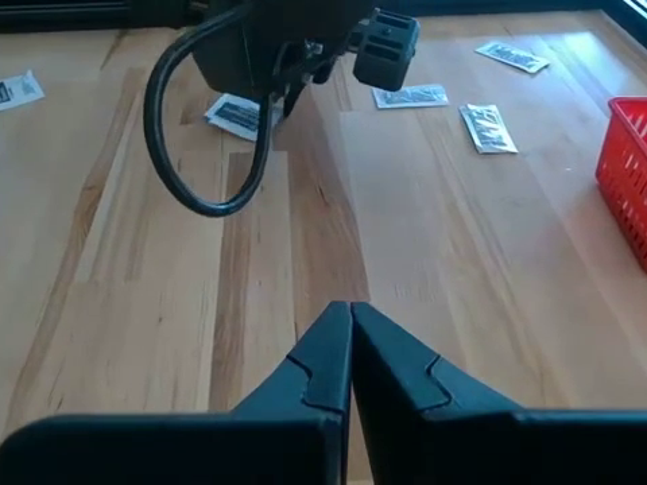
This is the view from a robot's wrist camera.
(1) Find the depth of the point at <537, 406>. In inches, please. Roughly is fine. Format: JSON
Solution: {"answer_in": 8}
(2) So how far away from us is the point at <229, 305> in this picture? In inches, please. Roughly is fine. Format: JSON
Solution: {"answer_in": 10}
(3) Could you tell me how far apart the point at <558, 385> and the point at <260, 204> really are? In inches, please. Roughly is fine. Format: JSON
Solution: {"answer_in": 8}
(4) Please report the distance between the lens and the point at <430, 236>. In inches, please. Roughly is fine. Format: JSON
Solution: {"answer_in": 11}
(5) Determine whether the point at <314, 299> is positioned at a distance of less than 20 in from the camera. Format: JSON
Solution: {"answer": true}
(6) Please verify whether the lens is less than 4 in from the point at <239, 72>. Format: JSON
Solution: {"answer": false}
